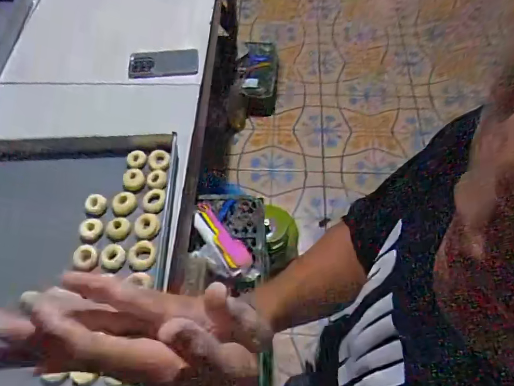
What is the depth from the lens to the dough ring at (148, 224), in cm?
67.3
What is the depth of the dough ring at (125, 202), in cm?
68.8
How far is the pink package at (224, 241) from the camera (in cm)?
81.0
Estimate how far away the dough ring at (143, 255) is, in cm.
64.3
